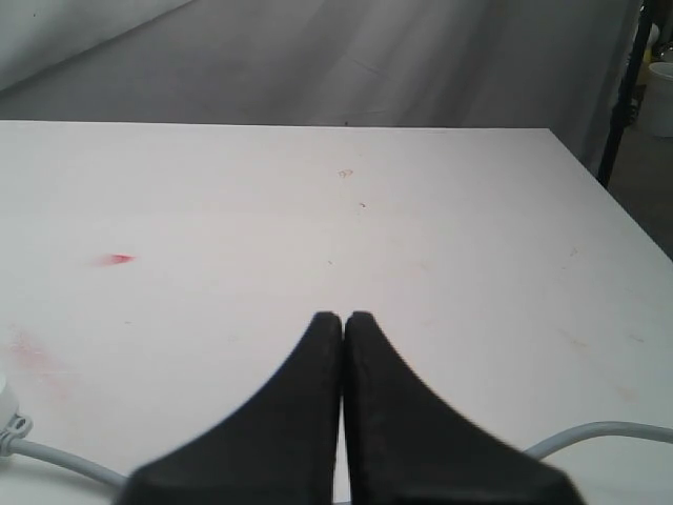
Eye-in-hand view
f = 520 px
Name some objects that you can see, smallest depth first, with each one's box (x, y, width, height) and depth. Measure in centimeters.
black metal pole: [597, 0, 56, 187], 93.3 cm
gray curtain: [0, 0, 639, 168], 94.9 cm
white bucket: [637, 62, 36, 75], 252.7 cm

